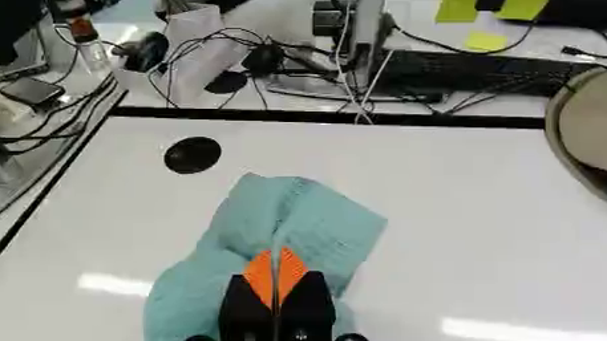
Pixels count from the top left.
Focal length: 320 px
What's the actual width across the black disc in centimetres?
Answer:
I'd estimate 8.5 centimetres.
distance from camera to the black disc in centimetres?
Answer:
Maybe 48.4 centimetres.
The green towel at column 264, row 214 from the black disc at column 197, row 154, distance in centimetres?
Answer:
My estimate is 30.6 centimetres.
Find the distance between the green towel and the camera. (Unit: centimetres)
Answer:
That's 21.2 centimetres.
